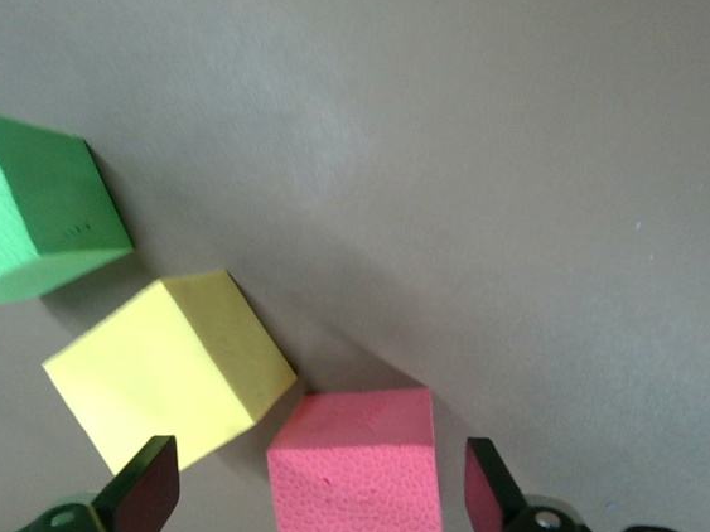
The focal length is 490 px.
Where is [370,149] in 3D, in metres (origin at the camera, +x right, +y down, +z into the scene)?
(0.007, -0.052, 0.220)

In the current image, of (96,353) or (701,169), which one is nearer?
(96,353)

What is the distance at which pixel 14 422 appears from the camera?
0.824 feet

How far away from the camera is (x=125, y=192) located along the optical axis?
23.4 centimetres

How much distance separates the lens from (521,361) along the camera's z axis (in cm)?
21.9

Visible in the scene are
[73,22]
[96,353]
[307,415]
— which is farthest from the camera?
[73,22]

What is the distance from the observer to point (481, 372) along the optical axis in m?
0.221

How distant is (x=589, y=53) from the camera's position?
20.7 cm

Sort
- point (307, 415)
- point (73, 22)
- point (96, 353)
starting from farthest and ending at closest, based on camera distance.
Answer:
1. point (73, 22)
2. point (307, 415)
3. point (96, 353)

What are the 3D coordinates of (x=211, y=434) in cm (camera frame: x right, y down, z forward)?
(-5.2, 6.1, 17.3)

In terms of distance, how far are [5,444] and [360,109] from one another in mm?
251

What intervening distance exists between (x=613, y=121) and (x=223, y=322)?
0.183m

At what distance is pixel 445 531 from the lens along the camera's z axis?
0.229 m

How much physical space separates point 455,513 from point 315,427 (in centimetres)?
9.1

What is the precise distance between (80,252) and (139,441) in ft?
0.268

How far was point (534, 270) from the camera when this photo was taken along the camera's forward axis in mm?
216

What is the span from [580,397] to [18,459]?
28.5 centimetres

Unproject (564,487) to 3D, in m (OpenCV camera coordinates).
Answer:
(0.096, 0.102, 0.221)

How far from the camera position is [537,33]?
208 millimetres

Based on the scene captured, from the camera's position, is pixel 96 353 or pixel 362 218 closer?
pixel 96 353

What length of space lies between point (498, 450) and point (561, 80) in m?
0.166

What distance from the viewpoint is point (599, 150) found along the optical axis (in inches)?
8.23

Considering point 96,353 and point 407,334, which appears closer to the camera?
point 96,353
